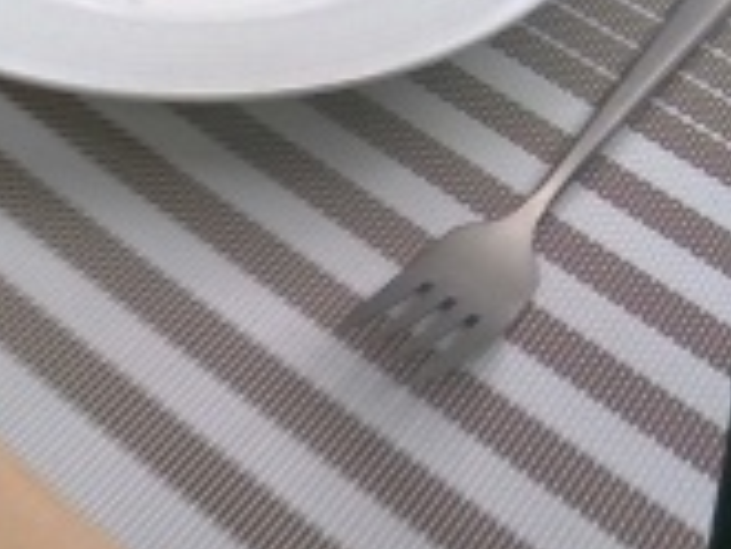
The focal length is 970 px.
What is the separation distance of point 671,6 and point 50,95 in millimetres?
159

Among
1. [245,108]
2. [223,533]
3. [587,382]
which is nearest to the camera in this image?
[223,533]

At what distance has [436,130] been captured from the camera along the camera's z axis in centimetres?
23.0

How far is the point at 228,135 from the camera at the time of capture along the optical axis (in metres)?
0.22

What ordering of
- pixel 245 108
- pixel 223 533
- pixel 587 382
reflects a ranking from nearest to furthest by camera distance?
1. pixel 223 533
2. pixel 587 382
3. pixel 245 108

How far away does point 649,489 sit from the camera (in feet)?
0.62

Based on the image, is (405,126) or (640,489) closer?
(640,489)

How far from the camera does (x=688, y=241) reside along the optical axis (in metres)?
0.22

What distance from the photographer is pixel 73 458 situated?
175mm

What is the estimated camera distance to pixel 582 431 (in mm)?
194

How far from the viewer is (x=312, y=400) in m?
0.19

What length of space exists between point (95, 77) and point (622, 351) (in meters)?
0.12

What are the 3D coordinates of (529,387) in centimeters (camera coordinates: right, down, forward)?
(3.2, 2.3, 19.7)

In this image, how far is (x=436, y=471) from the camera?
184 millimetres

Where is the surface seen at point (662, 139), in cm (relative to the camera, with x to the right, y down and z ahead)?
(6.9, -3.1, 23.8)

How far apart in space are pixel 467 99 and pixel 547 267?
4.9cm

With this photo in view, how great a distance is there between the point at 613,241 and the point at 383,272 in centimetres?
5.2

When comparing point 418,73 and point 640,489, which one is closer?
point 640,489

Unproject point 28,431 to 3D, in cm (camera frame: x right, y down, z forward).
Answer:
(-6.4, 3.0, 17.6)

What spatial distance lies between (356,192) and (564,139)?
53mm

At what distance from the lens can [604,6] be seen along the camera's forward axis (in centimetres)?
26.0

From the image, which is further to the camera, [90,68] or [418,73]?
[418,73]

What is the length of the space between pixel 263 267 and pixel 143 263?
2.5 cm
